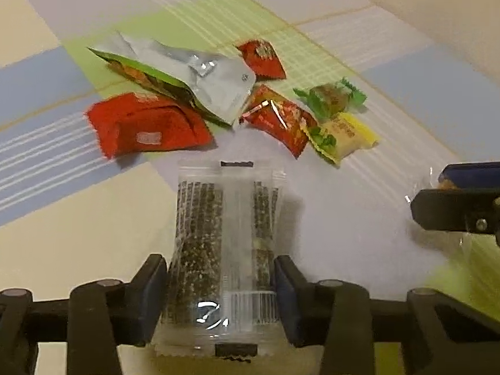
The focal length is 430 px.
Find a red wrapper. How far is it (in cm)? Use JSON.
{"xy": [278, 116], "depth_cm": 25.8}
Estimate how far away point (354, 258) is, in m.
0.21
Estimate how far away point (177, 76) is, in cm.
26.6
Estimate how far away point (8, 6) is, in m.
0.36
